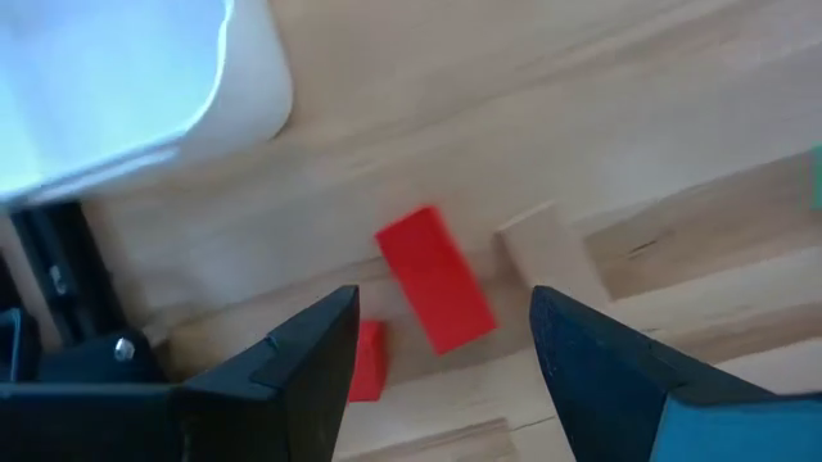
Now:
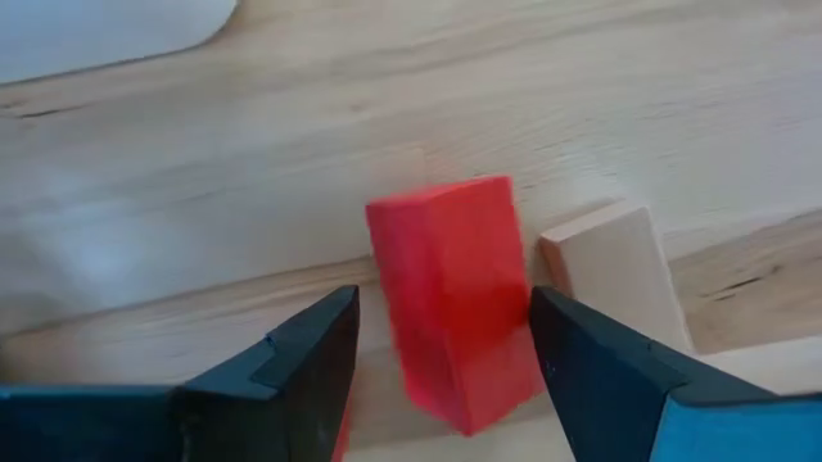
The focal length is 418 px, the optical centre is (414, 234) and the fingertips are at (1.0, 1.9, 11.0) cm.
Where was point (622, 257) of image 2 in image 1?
[544, 238]
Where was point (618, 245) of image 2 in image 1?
[540, 231]
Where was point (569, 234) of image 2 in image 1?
[509, 227]
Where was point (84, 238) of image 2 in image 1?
[212, 262]
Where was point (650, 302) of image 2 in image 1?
[573, 267]
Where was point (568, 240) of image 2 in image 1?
[509, 231]
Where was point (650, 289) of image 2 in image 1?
[567, 257]
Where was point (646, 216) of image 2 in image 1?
[555, 210]
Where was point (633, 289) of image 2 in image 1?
[556, 258]
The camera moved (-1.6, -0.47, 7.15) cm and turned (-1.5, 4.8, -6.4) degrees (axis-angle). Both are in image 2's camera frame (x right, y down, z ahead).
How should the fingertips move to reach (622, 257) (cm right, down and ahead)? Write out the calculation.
Same point in image 1: (544, 238)
Lens distortion: small
Corrected for the turn = (544, 238) rotated by (1.5, -4.8, 6.4) degrees = (506, 239)
Shift in x = 506 - 622 = -116 px
Pixels from centre = 506 - 414 = 92 px
Depth = (focal length × move right - pixels from centre × move ahead) / shift = (418 × (-1.6) - 92 × 7.15) / (-116) = (-668.8 - 657.8) / (-116) = -1326.6 / (-116) = 11.4 cm
Right of the camera = (x - centre x) × depth / focal length = (622 - 414) × 11.4 / 418 = 5.7 cm
Down from the camera = (y - centre y) × depth / focal length = (257 - 234) × 11.4 / 418 = 0.6 cm
From the fingertips = (right, down, depth) - fingertips = (5.7, 0.6, 11.4) - (1.0, 1.9, 11.0) = (4.7, -1.3, 0.4) cm
Between the fingers? maybe
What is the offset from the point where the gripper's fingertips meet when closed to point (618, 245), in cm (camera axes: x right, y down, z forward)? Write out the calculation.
Same point in image 1: (540, 231)
Lens distortion: small
Corrected for the turn = (540, 231) rotated by (1.5, -4.8, 6.4) degrees = (503, 232)
Shift in x = 503 - 618 = -115 px
Pixels from centre = 503 - 414 = 89 px
Depth = (focal length × move right - pixels from centre × move ahead) / shift = (418 × (-1.6) - 89 × 7.15) / (-115) = (-668.8 - 636.35) / (-115) = -1305.15 / (-115) = 11.3 cm
Right of the camera = (x - centre x) × depth / focal length = (618 - 414) × 11.3 / 418 = 5.5 cm
Down from the camera = (y - centre y) × depth / focal length = (245 - 234) × 11.3 / 418 = 0.3 cm
From the fingertips = (right, down, depth) - fingertips = (5.5, 0.3, 11.3) - (1.0, 1.9, 11.0) = (4.5, -1.6, 0.3) cm
Between the fingers? maybe
